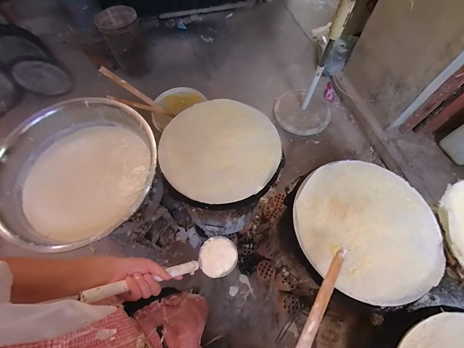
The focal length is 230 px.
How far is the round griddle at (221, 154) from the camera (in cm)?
73.4
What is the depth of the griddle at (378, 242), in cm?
62.7
